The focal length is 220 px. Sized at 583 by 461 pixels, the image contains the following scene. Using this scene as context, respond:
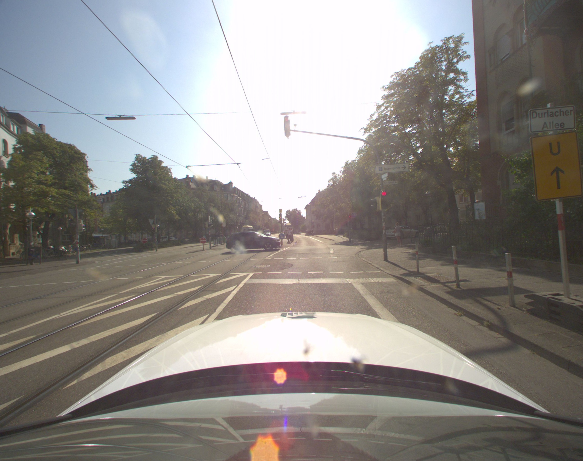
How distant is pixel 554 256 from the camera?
5.47m

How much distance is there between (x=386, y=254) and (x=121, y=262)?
55.7ft

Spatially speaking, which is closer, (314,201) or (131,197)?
(131,197)

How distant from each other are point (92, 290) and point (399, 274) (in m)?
9.19

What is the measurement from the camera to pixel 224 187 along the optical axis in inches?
2988

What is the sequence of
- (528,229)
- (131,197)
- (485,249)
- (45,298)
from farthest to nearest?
(131,197) → (485,249) → (528,229) → (45,298)

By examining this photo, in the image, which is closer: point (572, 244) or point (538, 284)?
point (538, 284)

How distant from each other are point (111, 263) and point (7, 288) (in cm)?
639

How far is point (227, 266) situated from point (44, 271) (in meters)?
11.8

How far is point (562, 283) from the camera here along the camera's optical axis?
4560 mm

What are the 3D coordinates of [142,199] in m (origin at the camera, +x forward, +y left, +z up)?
(30.22, 21.21, 3.99)

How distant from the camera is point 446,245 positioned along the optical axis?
9240 mm

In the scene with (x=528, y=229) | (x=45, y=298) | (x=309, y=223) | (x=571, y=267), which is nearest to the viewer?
(x=571, y=267)

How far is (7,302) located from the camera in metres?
5.75

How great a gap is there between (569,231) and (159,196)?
3575 cm

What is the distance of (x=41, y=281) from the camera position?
9217mm

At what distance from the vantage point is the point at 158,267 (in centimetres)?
1072

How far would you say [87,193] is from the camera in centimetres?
3164

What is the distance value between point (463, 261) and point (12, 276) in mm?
20809

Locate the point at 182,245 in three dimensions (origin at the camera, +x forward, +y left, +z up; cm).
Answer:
(3413, 1776, -250)

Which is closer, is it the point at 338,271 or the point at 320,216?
the point at 338,271

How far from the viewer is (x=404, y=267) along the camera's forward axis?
7822mm

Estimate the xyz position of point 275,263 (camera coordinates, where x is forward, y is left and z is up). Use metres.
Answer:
(9.95, 0.92, -1.56)
